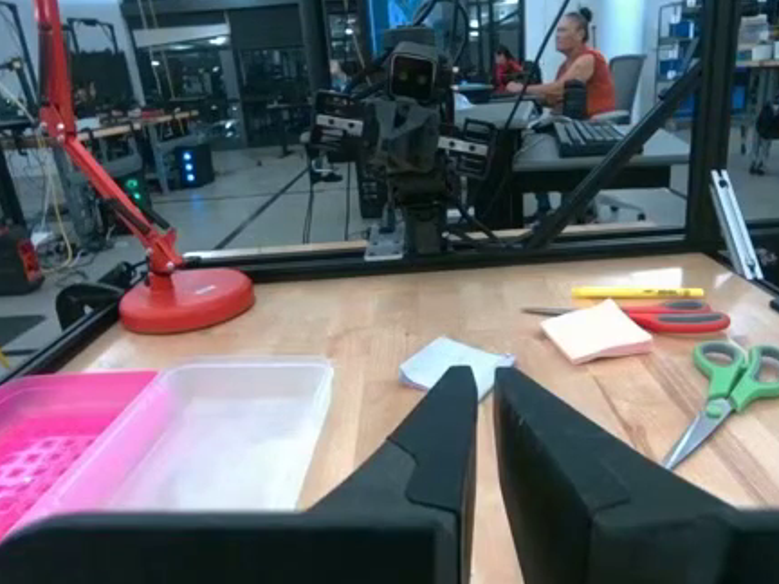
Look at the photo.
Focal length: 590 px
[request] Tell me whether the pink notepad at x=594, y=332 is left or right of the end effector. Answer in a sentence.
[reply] Relative to my fingers, the pink notepad at x=594, y=332 is on my right.
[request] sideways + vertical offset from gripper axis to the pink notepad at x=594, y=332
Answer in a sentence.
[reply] To center the pink notepad at x=594, y=332 on the tool axis, the gripper moves 13.6 cm to the right and 15.8 cm down.
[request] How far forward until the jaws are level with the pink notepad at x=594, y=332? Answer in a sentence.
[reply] The forward offset of the pink notepad at x=594, y=332 from the gripper's fingertips along the approach axis is 38.9 cm.
